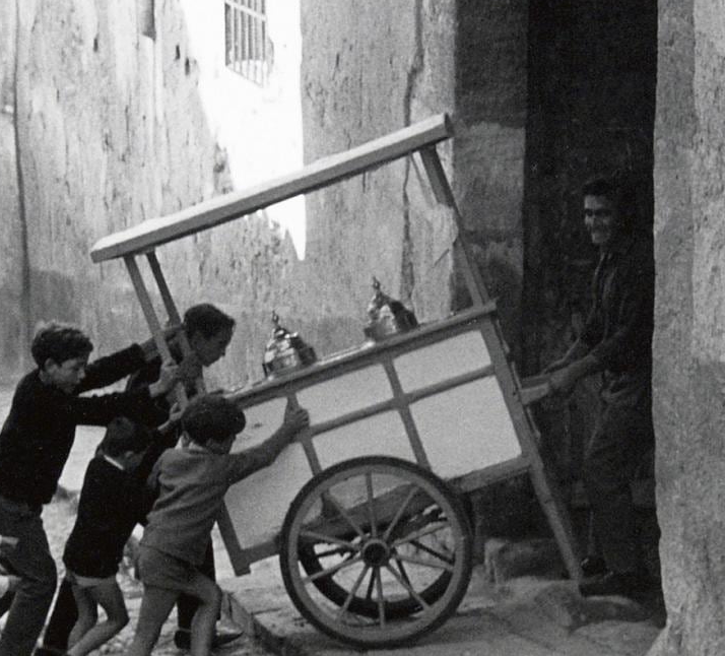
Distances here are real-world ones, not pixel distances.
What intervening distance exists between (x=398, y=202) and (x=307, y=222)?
4.11 ft

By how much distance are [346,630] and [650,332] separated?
4.68 ft

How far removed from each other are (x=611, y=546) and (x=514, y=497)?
0.65 metres

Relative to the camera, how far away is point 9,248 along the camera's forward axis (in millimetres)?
17691

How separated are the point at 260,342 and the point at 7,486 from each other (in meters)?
3.60

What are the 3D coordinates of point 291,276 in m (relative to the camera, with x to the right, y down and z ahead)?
(-0.32, -0.23, 10.30)

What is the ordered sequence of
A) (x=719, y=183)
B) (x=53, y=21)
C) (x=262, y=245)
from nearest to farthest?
1. (x=719, y=183)
2. (x=262, y=245)
3. (x=53, y=21)

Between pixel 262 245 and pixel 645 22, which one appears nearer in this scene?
pixel 645 22

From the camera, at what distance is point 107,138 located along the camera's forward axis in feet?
48.6

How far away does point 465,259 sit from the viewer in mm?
7425

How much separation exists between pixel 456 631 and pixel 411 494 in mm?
637

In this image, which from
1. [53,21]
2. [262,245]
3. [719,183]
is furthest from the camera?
[53,21]

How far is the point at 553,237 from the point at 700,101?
200cm

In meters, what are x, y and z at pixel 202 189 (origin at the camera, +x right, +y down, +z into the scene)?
(-0.86, -0.74, 12.27)

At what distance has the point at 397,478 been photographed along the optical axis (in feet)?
23.7

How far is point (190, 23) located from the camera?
40.9 feet

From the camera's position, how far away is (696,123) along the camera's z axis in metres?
6.54

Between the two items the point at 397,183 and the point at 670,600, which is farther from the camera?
the point at 397,183

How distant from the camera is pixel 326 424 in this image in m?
7.26

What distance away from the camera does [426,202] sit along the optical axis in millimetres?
8410

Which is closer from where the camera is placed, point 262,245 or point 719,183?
point 719,183

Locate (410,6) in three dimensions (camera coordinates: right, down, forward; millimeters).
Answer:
(178, -1192, 8552)

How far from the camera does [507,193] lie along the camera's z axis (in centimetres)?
832
